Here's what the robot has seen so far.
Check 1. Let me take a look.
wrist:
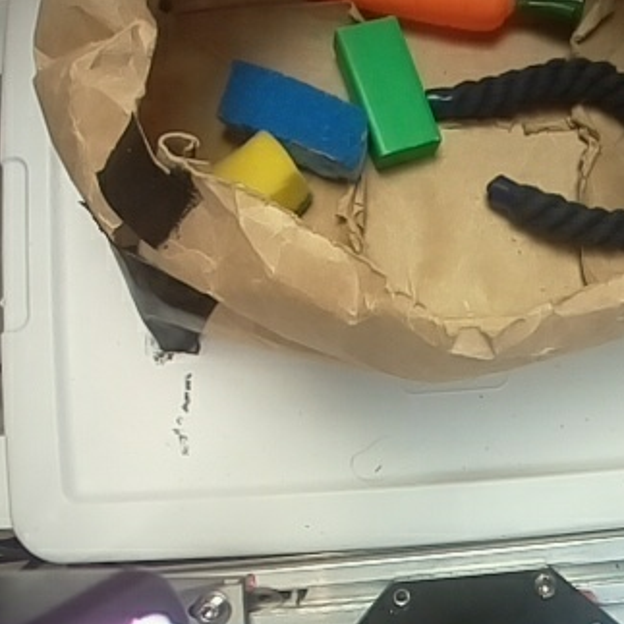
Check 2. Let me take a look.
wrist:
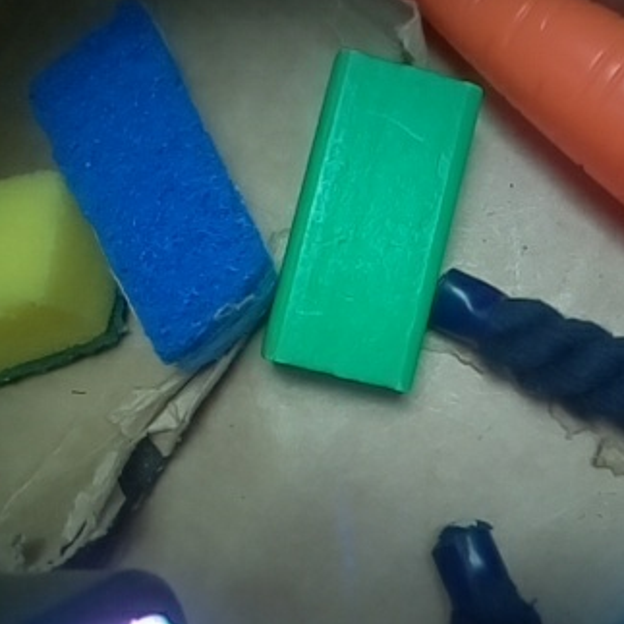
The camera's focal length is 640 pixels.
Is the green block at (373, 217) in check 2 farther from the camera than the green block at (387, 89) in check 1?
No
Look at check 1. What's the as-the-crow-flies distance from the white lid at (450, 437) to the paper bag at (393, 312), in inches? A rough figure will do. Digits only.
5
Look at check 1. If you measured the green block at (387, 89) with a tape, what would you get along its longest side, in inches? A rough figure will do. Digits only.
3
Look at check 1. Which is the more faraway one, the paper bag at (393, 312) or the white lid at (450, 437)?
white lid
